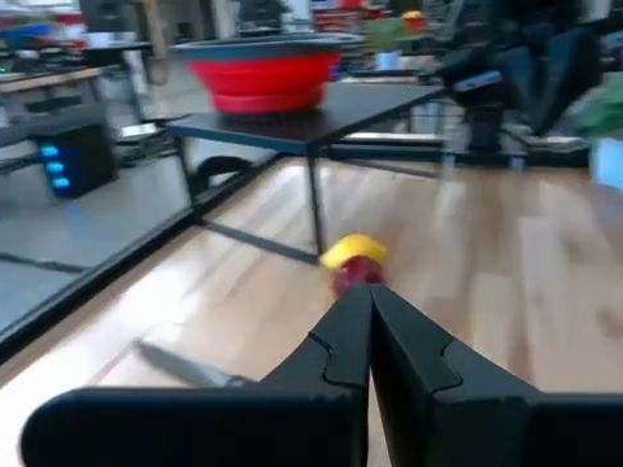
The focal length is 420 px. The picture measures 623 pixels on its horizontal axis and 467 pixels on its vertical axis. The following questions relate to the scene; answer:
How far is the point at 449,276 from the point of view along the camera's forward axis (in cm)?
41.7

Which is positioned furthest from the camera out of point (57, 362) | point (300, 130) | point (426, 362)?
point (300, 130)

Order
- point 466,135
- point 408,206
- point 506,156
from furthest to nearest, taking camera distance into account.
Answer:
1. point 466,135
2. point 506,156
3. point 408,206

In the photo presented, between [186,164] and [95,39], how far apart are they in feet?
12.410

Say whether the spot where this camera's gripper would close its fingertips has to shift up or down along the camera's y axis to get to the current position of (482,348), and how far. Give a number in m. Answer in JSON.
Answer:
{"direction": "down", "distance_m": 0.070}

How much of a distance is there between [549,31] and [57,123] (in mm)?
3722

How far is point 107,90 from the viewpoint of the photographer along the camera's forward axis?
416.7cm

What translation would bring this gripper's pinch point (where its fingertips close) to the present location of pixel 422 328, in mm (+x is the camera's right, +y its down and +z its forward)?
(5, -2, -32)

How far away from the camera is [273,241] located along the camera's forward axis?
51.7 centimetres

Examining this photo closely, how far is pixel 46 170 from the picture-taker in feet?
10.575

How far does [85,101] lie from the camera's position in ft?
12.179

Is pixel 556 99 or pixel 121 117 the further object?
pixel 121 117

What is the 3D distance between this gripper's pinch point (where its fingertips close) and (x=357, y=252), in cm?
30.2

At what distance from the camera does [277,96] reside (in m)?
0.464

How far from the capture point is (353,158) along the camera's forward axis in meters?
0.813

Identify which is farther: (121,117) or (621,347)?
(121,117)

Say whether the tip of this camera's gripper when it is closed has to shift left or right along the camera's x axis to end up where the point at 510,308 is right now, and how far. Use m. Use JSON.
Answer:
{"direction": "right", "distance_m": 0.162}

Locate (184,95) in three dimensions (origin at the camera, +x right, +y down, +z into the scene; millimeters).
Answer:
(-1363, -1496, 4612)

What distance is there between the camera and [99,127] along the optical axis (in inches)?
134.24

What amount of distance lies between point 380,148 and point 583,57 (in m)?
0.485

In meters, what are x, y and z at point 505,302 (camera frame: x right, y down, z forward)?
(0.176, 0.063, 0.371)

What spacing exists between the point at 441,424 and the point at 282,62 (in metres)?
0.428

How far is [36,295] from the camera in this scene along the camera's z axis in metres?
2.046

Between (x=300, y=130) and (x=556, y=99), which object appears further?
(x=300, y=130)

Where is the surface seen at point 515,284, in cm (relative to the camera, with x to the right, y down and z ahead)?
(19.8, 4.9, 39.5)

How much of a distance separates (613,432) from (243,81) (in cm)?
46.1

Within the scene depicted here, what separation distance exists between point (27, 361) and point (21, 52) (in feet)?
12.136
